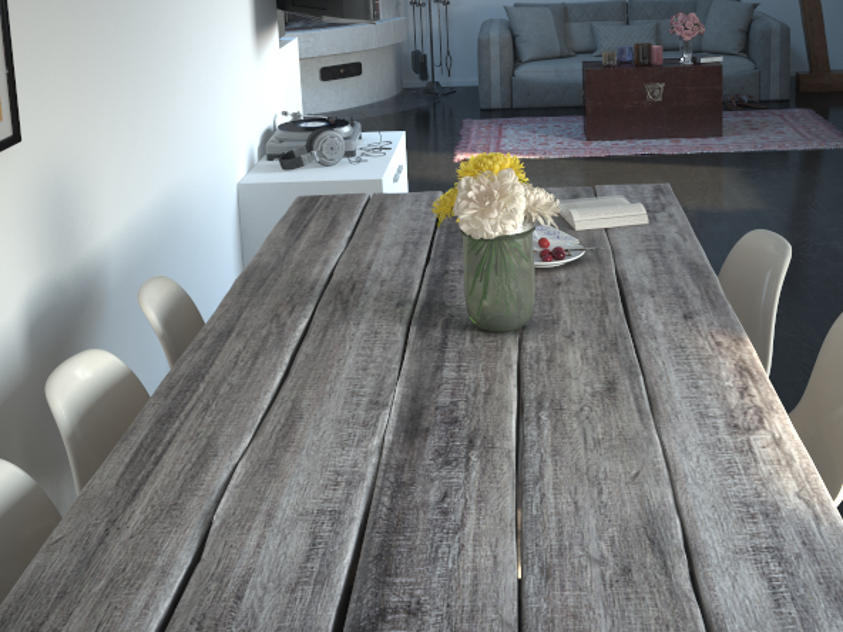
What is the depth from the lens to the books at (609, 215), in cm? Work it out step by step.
Edge pixels: (561, 216), (644, 208)
Physical size across the line of sight ≈ 23.0 cm
Apparent size = sqrt((644 - 561)^2 + (216 - 208)^2) = 83 px
Focal length ≈ 1260 px
Distance from the camera = focal length * physical size / apparent size = 1260 * 23.0 / 83 = 349.2 cm
